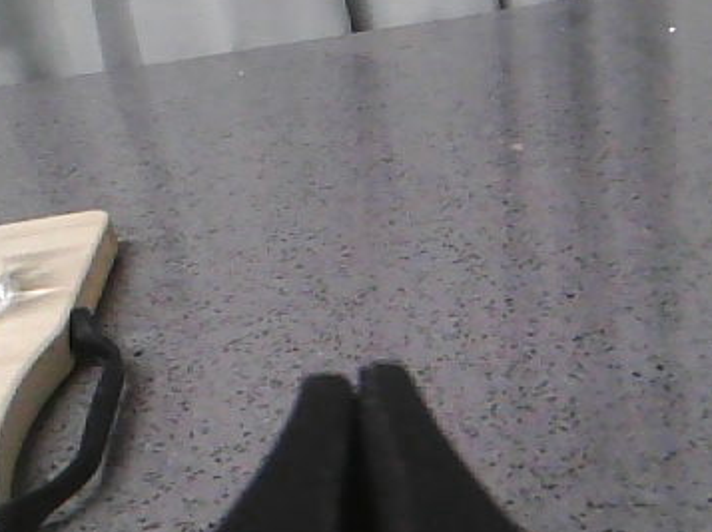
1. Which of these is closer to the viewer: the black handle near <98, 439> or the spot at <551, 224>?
The black handle near <98, 439>
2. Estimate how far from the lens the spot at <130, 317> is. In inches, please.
14.2 inches
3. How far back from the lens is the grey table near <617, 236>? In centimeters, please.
36.1 centimeters
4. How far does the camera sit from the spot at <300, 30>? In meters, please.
0.703 meters
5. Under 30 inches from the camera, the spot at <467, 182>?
Yep
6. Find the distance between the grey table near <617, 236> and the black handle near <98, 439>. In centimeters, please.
19.6 centimeters
